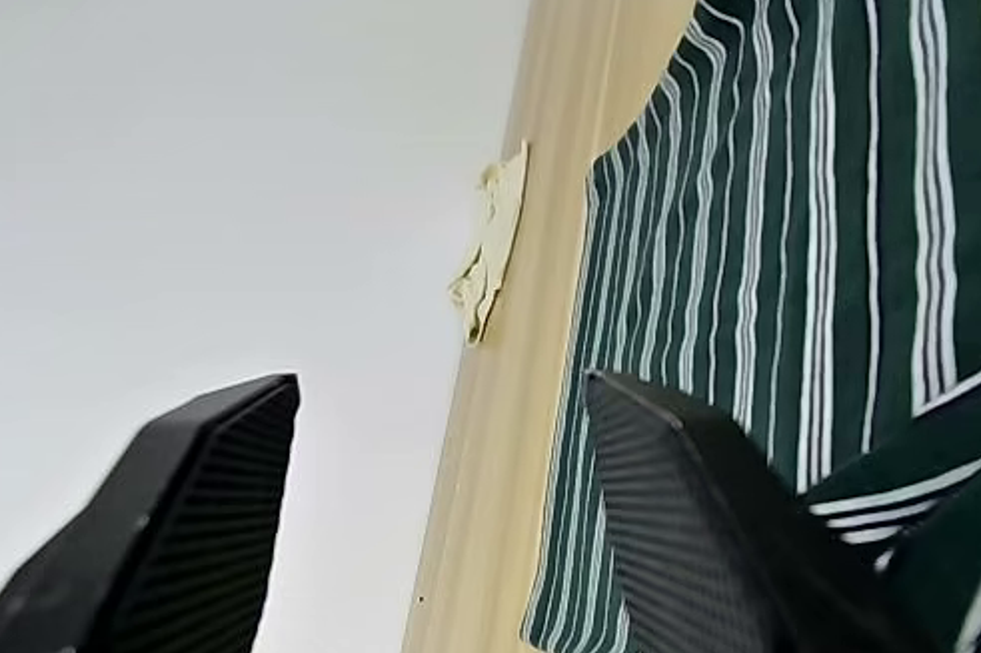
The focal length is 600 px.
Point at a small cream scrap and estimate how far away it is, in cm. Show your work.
Location: (484, 250)
Edge pixels: (464, 328), (515, 151)
Apparent size = sqrt((515 - 464)^2 + (328 - 151)^2) = 184 px
Real size: about 20.3 cm
Distance from the camera = focal length * real size / apparent size = 600 * 20.3 / 184 = 66.2 cm
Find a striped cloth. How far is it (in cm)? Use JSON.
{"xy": [814, 200], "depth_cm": 17.4}
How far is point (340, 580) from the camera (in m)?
0.65
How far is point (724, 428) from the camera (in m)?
0.07
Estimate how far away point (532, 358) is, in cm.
45.5
